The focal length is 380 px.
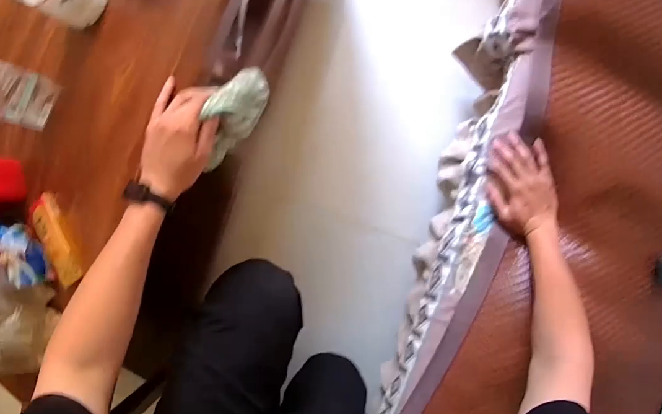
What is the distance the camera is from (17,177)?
1.400ft

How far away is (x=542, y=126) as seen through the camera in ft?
1.834

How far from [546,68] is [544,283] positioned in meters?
0.343

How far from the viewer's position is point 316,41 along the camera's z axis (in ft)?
3.109

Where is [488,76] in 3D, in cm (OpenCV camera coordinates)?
(34.9, -26.9, 74.2)

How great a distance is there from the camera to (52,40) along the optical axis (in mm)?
470

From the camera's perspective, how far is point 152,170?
1.386 feet

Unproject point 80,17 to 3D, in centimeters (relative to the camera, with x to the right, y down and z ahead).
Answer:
(-34.9, -27.2, 40.8)

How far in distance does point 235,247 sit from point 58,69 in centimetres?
53.6

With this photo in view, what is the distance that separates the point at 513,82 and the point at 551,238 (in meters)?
0.282

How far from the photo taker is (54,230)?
0.445 meters

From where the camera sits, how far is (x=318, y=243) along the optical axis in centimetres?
95.1

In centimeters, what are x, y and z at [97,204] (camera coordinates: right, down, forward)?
(-32.9, 0.1, 46.9)

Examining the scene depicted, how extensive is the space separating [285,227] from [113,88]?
21.53 inches

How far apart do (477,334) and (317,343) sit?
46.0cm

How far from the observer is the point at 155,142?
0.414 metres

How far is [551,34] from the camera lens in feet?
1.725
